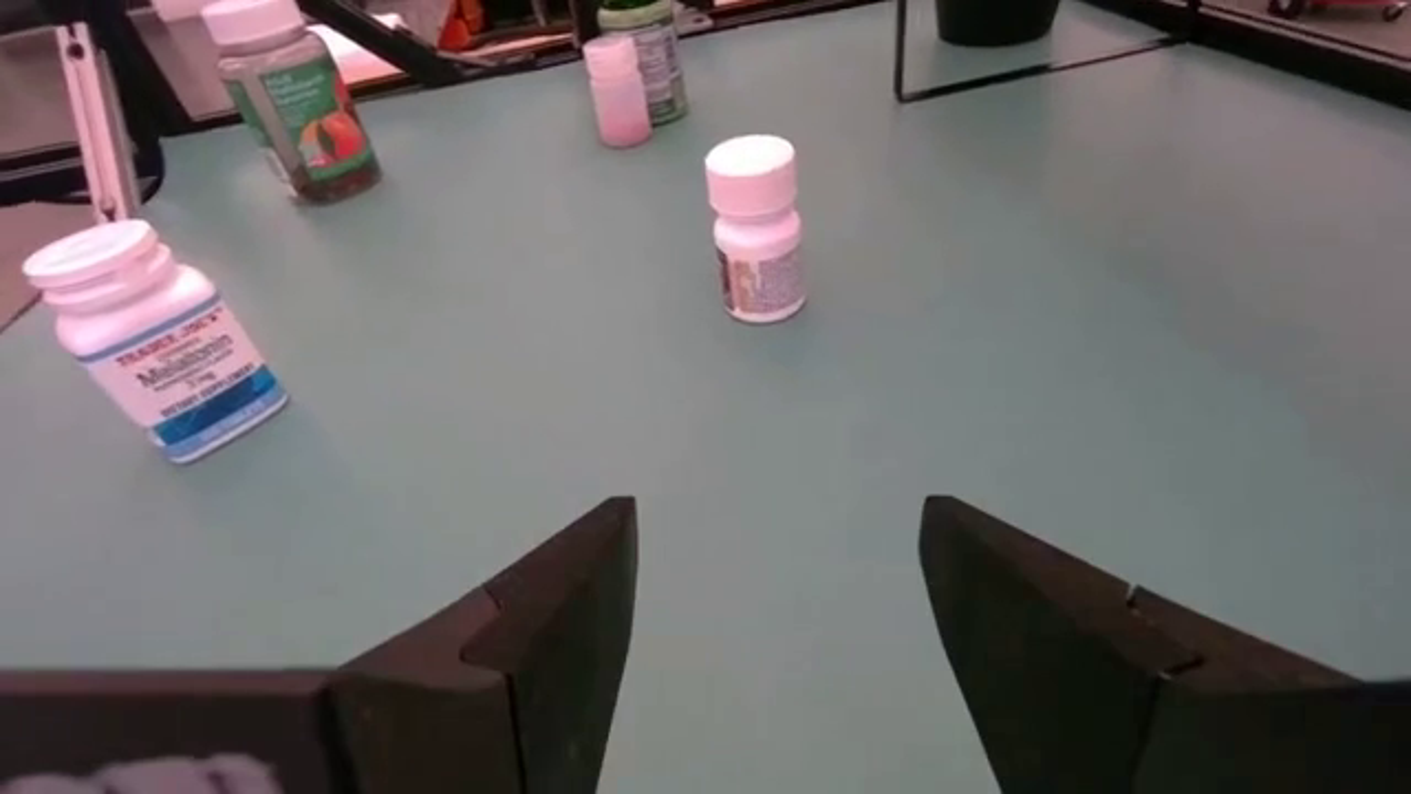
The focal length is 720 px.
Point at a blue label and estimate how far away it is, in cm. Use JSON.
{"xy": [203, 426], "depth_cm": 27.6}
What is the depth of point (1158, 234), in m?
0.31
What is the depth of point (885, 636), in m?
0.19
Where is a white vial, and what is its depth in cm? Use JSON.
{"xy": [148, 329], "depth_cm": 25.2}
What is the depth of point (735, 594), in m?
0.20
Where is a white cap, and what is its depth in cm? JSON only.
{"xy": [752, 184], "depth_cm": 25.9}
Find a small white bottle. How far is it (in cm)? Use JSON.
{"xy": [609, 54], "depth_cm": 43.1}
